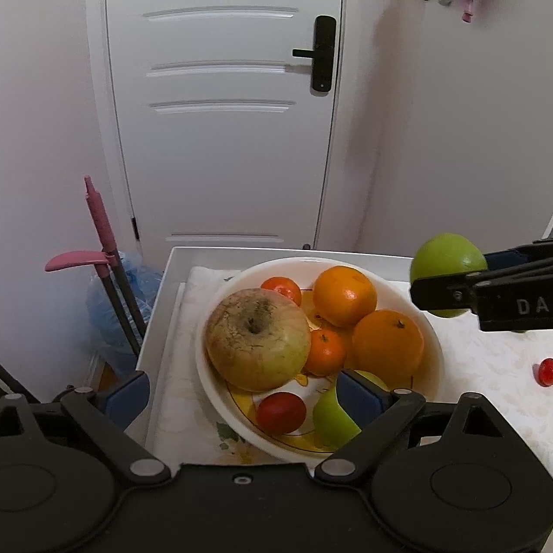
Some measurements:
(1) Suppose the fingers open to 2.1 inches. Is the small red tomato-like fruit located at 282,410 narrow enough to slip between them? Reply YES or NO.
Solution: YES.
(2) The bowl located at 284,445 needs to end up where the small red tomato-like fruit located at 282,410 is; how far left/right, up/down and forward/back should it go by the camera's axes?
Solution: 0.1 inches left, 0.9 inches up and 0.2 inches forward.
